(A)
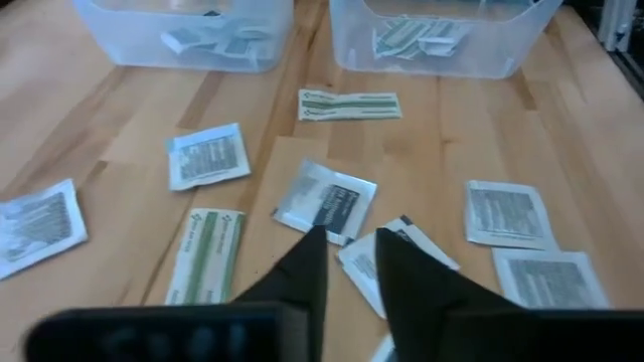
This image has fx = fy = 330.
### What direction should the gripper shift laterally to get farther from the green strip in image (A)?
right

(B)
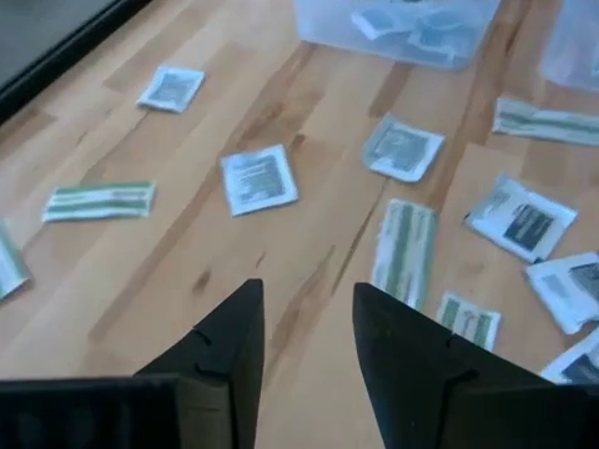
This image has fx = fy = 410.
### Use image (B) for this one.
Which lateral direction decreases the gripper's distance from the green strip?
right

